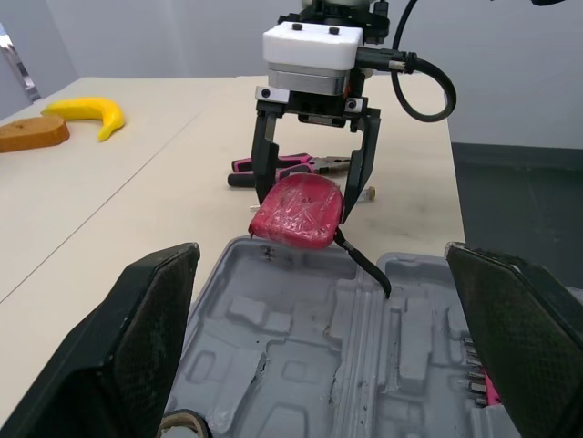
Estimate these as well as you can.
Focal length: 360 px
The photo places pixel x=209, y=285 at a depth of 278 mm.
Comparing pixel x=435, y=299 with pixel x=549, y=287, the nearer to the camera is pixel x=549, y=287.
From the camera's viewpoint, the farther of pixel x=435, y=291 and pixel x=159, y=176 is pixel x=159, y=176.
The camera sees pixel x=327, y=363 at a depth of 232 mm.
In this image, the depth of pixel x=103, y=305 is roughly 65 mm.
As the crow flies, pixel x=159, y=176 to pixel x=435, y=291 is 348 mm.
